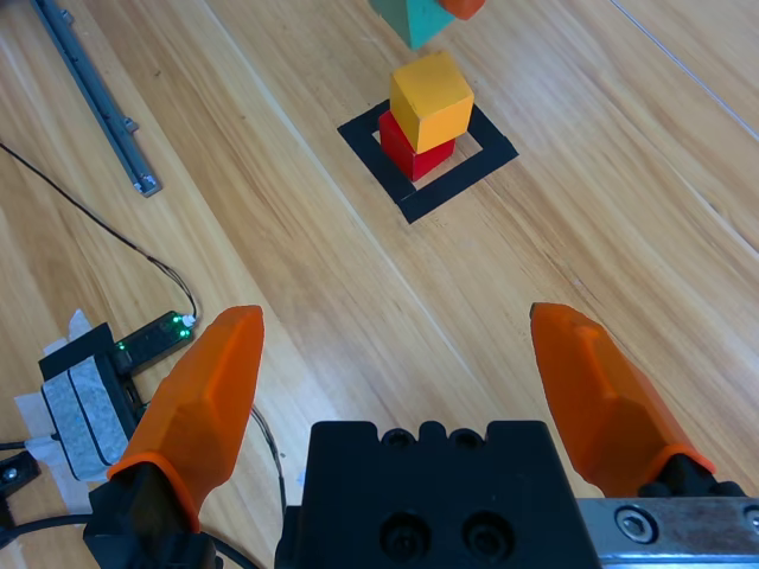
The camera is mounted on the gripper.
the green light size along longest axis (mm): 61
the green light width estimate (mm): 28
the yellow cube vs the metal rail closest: yellow cube
